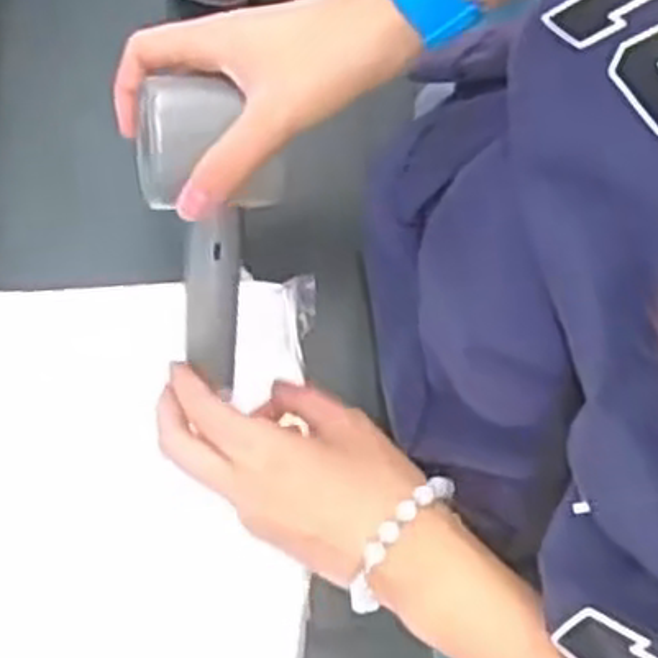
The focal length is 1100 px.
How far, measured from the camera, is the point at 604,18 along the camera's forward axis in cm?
31.9

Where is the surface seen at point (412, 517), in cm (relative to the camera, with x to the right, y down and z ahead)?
(3.3, 7.4, 44.5)

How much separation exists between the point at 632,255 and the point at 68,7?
42.5cm

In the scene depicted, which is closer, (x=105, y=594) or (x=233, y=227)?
(x=233, y=227)

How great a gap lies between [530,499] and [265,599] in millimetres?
238

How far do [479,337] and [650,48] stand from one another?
13.5cm

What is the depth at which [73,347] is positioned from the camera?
24.38 inches

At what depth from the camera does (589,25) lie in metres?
0.32

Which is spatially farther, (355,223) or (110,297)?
(355,223)

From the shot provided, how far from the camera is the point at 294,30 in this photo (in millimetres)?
434

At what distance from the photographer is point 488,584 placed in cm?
43.4

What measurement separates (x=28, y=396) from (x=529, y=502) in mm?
321

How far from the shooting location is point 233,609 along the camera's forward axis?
1.982ft

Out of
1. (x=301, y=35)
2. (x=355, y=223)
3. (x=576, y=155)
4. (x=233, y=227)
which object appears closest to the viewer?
(x=576, y=155)

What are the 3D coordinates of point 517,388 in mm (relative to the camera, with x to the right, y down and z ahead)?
(66, 20, 395)

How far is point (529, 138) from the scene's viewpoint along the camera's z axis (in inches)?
13.87

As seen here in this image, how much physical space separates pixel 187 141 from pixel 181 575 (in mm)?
270

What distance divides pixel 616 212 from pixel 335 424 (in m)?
0.19

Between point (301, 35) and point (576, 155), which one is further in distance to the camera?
point (301, 35)

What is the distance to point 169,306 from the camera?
24.42 inches

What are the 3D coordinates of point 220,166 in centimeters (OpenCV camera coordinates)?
(-4.3, -6.4, 43.1)

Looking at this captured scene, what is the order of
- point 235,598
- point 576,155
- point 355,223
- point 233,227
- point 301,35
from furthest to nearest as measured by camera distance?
point 355,223
point 235,598
point 233,227
point 301,35
point 576,155

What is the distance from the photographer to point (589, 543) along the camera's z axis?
348 mm
